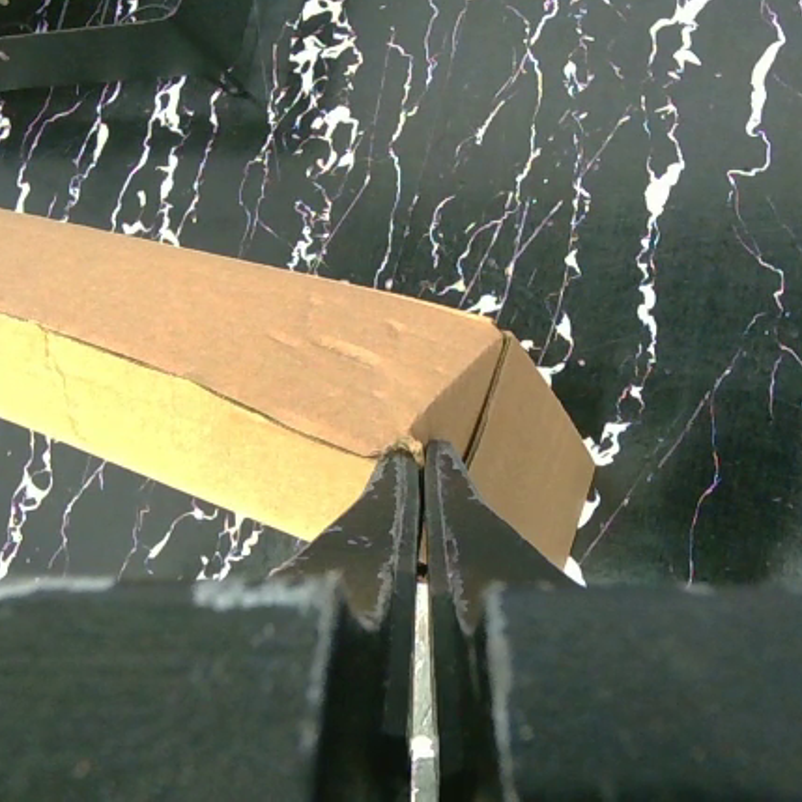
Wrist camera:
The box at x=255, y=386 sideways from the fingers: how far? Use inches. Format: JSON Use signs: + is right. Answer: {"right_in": -1.4}
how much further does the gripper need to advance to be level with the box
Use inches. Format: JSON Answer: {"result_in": 0.7}
